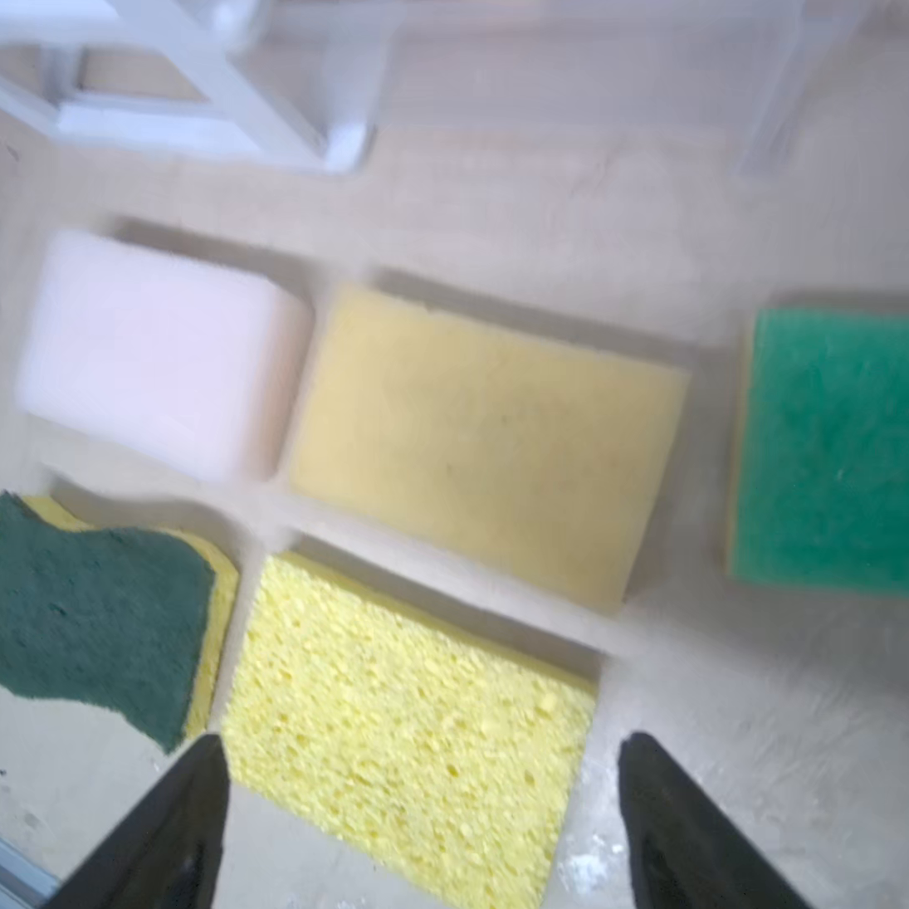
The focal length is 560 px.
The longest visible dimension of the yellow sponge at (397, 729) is 122 millimetres.
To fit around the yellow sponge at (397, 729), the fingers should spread 77 millimetres.
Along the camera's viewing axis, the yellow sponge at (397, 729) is 191 millimetres out.
